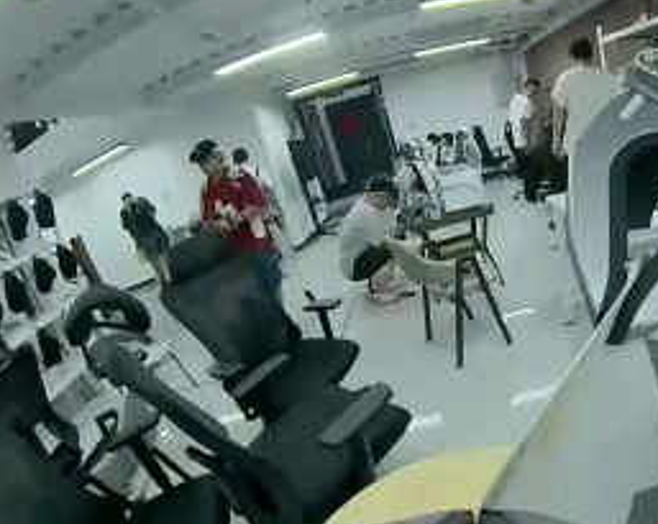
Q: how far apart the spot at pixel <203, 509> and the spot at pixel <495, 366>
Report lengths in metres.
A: 1.565 m
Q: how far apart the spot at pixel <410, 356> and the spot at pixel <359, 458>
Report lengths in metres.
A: 1.461 m
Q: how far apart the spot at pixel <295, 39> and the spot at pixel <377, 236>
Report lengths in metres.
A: 2.334 m
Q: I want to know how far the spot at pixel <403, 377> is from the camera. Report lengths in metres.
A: 2.208 m
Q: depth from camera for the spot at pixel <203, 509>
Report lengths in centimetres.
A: 113.4 cm
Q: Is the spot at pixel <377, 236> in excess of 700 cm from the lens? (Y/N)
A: N
